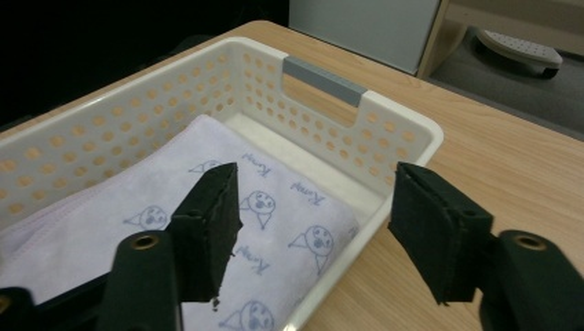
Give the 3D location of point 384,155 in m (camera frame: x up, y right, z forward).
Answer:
(0.008, 0.072, 0.231)

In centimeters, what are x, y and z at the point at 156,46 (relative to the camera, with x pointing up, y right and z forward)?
(40.5, -46.1, 101.6)

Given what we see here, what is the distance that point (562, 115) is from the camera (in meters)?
1.225

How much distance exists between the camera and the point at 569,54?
1536mm

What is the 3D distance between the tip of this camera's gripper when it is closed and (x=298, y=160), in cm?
17.2

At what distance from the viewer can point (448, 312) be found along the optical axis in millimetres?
196

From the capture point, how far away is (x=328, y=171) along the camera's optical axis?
274 mm

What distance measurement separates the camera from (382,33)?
1.276 meters

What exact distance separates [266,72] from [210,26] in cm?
103.8

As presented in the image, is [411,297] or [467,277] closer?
[467,277]

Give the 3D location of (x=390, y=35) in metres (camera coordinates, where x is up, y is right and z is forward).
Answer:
(0.550, 0.419, 1.262)

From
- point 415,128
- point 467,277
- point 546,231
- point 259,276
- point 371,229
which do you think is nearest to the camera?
point 467,277

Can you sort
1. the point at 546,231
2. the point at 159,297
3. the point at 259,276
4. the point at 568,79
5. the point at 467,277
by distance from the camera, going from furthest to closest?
the point at 568,79, the point at 546,231, the point at 259,276, the point at 467,277, the point at 159,297

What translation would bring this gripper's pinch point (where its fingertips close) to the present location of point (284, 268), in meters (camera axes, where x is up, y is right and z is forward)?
(-0.056, -0.013, 0.070)

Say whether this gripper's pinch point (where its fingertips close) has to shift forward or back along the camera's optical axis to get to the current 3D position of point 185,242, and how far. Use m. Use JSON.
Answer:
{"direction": "back", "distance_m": 0.046}

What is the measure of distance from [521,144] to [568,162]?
0.133ft

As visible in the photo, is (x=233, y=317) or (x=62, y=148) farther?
(x=62, y=148)

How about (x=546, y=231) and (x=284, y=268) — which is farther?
(x=546, y=231)

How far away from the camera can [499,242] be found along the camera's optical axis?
6.6 centimetres

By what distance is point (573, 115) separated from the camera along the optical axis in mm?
1225

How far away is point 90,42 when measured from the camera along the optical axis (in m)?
0.850

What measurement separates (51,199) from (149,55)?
93.2 cm

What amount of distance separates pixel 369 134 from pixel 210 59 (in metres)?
0.157

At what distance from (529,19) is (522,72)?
545 millimetres

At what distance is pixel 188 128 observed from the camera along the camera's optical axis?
0.865ft

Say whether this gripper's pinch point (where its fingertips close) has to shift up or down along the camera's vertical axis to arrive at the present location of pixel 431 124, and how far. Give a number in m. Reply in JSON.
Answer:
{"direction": "up", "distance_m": 0.033}

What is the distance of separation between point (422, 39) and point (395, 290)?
1260mm
